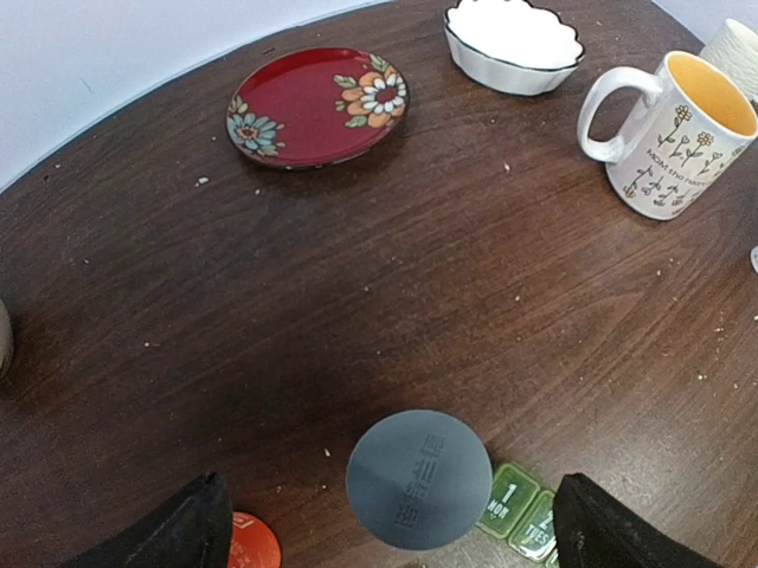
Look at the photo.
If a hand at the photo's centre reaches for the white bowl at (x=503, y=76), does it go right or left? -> Right
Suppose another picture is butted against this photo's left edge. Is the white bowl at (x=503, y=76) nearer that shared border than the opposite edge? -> No
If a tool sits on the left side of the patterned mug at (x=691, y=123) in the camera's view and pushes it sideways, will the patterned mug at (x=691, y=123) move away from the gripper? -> Yes
